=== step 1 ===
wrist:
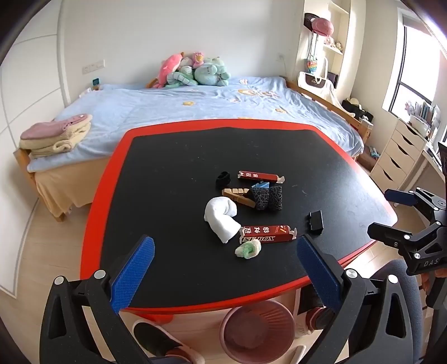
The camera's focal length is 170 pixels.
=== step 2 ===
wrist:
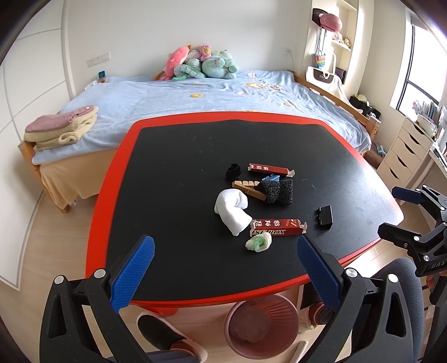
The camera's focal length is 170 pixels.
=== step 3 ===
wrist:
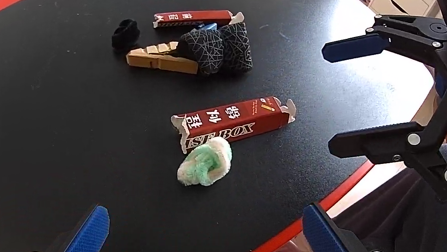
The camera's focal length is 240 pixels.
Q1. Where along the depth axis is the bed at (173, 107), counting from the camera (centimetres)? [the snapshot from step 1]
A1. As far as I can tell, the bed at (173, 107) is 80.4 cm from the camera.

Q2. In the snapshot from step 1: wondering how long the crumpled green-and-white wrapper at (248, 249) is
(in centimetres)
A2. A ruler laid along the crumpled green-and-white wrapper at (248, 249) would read about 3.7 cm.

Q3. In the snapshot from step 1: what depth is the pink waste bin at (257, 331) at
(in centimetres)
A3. The range from the camera to the pink waste bin at (257, 331) is 46.4 cm.

